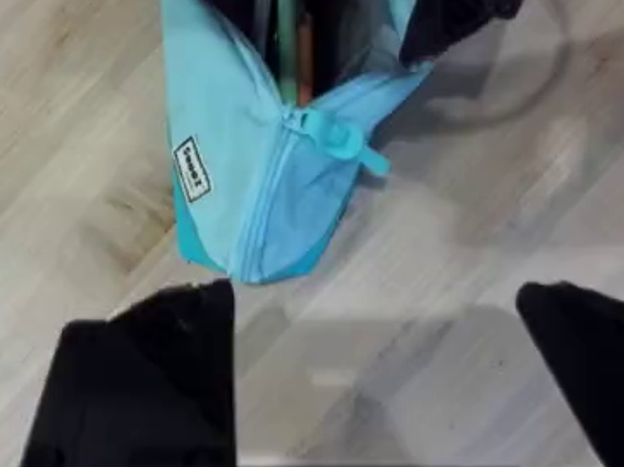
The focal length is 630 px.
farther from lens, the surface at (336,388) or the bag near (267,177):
surface at (336,388)
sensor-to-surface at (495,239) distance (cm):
35.5
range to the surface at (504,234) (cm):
35.5
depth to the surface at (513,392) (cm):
33.8
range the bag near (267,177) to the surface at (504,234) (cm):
14.7
